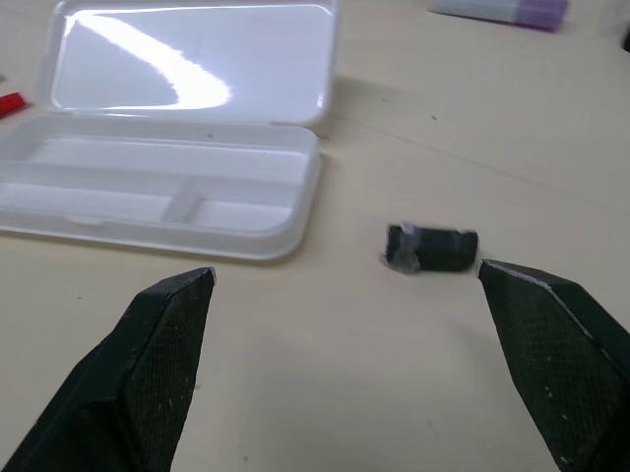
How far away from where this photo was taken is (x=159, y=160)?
0.770 ft

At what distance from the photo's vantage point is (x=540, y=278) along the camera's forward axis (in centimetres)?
7.9

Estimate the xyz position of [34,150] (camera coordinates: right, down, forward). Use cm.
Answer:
(-17.3, -5.4, 24.1)

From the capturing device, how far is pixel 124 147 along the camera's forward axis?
247 mm

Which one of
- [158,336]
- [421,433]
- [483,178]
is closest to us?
[158,336]

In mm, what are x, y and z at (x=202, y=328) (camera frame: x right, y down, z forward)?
(-26, 22, 93)

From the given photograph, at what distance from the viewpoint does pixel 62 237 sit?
0.624ft

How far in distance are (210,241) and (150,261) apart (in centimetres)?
3.2

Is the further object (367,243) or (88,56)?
(88,56)

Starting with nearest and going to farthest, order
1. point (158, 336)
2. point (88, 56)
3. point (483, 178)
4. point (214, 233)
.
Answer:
point (158, 336) < point (214, 233) < point (483, 178) < point (88, 56)

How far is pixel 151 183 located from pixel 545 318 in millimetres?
202

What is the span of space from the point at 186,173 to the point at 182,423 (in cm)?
17.1

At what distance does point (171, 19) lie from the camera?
25.8 cm

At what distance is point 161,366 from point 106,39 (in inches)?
10.88

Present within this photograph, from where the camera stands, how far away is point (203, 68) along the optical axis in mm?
252

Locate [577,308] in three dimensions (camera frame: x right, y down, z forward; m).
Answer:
(0.048, 0.013, 0.069)

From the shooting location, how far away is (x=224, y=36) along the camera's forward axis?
0.828 ft

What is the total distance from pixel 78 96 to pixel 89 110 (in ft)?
0.047

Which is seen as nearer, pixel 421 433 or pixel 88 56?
pixel 421 433

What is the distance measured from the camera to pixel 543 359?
0.075 metres

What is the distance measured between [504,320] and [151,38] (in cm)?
27.4

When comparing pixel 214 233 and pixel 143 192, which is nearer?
pixel 214 233

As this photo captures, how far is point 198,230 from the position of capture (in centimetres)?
16.5
